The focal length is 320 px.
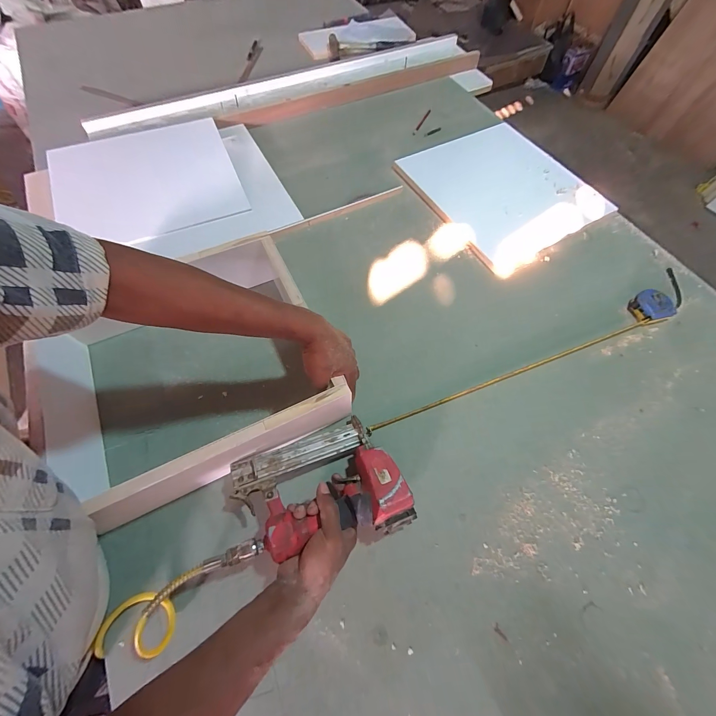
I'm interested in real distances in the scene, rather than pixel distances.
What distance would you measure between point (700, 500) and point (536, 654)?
36.7 centimetres

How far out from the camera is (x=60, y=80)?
1.157 m

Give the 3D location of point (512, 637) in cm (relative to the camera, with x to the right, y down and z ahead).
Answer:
(20.3, 36.7, 41.7)

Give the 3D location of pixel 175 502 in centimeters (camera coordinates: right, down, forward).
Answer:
(-27.5, 21.8, 47.9)

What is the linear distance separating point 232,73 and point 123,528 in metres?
1.388

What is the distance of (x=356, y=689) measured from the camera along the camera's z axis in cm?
38.8

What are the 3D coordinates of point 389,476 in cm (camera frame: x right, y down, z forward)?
(4.4, 16.6, 44.3)

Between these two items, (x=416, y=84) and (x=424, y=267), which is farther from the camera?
(x=416, y=84)

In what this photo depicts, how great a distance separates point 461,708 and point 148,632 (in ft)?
1.305

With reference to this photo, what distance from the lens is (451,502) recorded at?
0.484 meters

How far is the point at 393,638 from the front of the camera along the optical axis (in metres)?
0.413

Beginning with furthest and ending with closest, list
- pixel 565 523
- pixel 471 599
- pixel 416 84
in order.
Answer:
1. pixel 416 84
2. pixel 565 523
3. pixel 471 599

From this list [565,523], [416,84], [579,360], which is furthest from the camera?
[416,84]

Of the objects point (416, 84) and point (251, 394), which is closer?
point (251, 394)

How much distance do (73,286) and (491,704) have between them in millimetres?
638

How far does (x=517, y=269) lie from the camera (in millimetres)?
709

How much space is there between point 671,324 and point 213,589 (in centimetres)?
96.0

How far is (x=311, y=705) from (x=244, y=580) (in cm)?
16.1

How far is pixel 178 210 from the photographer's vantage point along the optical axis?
742 millimetres

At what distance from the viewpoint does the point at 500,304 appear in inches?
26.11

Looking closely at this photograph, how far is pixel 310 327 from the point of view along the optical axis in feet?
1.304

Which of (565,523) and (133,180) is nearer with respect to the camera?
(565,523)

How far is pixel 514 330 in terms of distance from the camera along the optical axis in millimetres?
634
